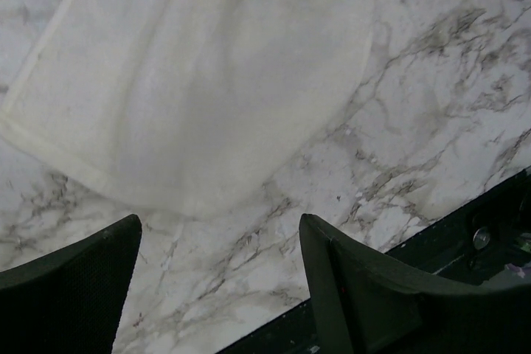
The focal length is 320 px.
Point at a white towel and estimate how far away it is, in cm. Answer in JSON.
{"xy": [174, 92], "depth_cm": 24.7}
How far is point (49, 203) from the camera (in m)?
0.23
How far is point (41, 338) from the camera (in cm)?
7.2
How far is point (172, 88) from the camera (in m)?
0.25
